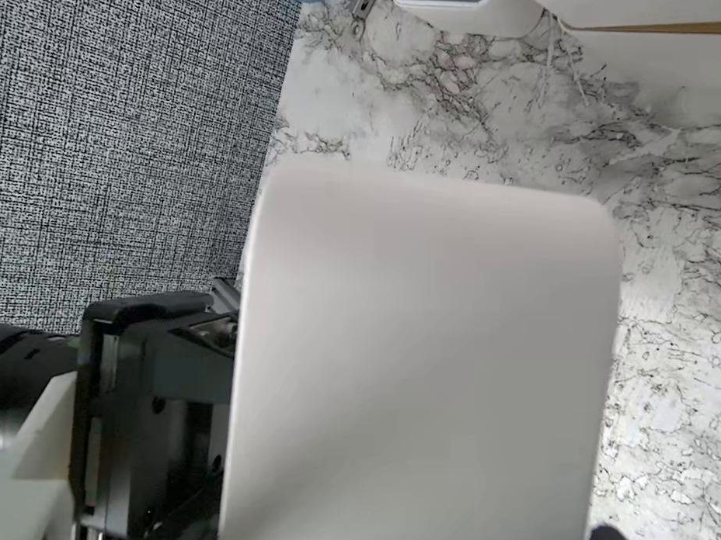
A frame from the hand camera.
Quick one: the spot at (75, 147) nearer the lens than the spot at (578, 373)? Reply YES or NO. NO
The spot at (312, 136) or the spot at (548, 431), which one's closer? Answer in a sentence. The nearer one is the spot at (548, 431).
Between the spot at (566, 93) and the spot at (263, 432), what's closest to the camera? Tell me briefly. Looks like the spot at (263, 432).
